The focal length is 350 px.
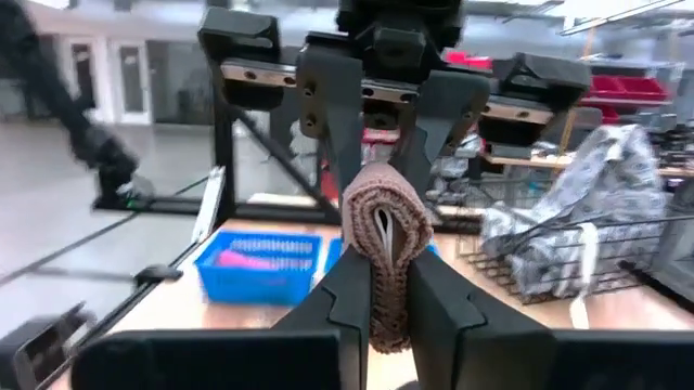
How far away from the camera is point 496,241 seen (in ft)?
1.715

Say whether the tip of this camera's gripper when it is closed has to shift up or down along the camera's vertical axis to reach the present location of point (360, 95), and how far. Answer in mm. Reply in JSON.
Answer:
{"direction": "up", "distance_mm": 65}

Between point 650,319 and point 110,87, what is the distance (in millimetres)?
5526

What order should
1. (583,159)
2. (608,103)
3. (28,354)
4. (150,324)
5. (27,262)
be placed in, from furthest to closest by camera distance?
1. (608,103)
2. (27,262)
3. (583,159)
4. (150,324)
5. (28,354)

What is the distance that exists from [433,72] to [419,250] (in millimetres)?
108

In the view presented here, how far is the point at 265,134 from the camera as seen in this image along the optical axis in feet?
2.214

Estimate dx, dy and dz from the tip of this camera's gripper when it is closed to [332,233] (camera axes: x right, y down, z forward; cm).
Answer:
(-4.1, 5.0, 56.2)

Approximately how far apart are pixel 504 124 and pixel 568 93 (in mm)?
36

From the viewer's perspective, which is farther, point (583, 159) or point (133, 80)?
point (133, 80)

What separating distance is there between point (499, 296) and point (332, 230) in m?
0.320

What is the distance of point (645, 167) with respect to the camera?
46.4 centimetres

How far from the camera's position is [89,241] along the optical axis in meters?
2.456

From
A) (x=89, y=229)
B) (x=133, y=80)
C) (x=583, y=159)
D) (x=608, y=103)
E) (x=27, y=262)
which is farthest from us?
(x=133, y=80)

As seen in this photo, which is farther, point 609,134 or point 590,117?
point 590,117

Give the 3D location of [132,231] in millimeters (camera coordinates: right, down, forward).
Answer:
(-1646, 257, 2662)

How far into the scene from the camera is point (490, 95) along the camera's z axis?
0.597 feet

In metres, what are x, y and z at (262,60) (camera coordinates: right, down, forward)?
(-0.043, -0.070, 0.177)

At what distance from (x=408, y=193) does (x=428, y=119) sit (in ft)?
0.266

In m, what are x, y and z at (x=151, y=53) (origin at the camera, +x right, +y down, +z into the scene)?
(-2.452, -1.791, 4.327)

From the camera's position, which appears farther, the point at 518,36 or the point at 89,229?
the point at 518,36

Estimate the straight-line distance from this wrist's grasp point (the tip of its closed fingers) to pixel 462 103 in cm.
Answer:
9.4

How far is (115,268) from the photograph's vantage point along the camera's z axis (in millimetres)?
2145

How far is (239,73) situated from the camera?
180 millimetres

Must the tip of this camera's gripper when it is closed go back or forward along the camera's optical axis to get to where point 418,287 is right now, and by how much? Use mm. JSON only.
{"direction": "back", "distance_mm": 25}

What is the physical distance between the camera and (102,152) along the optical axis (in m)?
0.677

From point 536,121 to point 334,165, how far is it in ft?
0.368

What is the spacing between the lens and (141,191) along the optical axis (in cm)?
75.4
